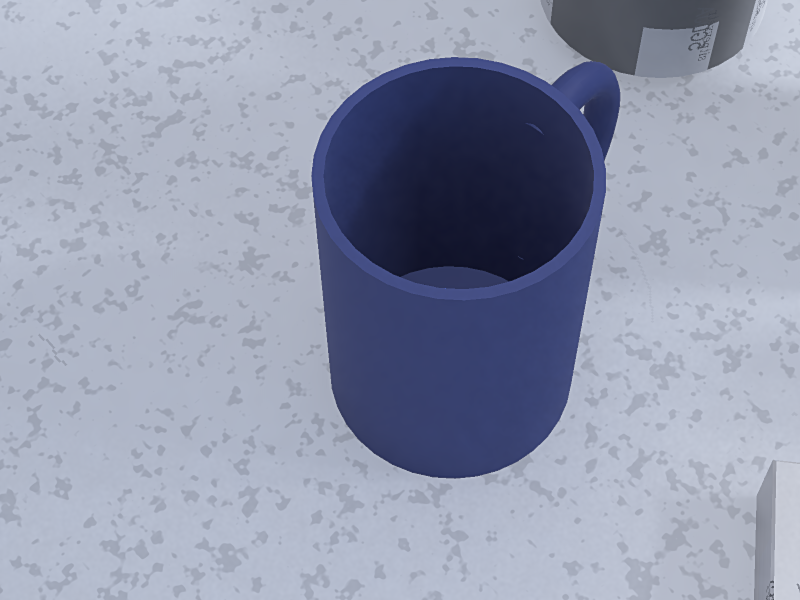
Prompt: How far does the mug located at (460, 218) lie from the point of view of this shot (centimetres)? Tell me briefly.
Response: 47.1 cm from the camera.

Prompt: Let me know whether the spot at (500, 443) is farther from the camera than 60 cm. Write 1 for yes and 0 for no.
Response: 0

Prompt: What's the distance from my viewpoint to the spot at (346, 180) (centimetres)? Tell me briefly.
Response: 42.6 cm, roughly.

Prompt: Find the distance between the spot at (634, 258) and the camera. Give it in centimetres. Tell me briefly.
Response: Depth: 50.0 cm.

Prompt: Need to know if the spot at (566, 41) is further from the camera than the spot at (367, 233). Write 1 for yes and 0 for no.
Response: 1

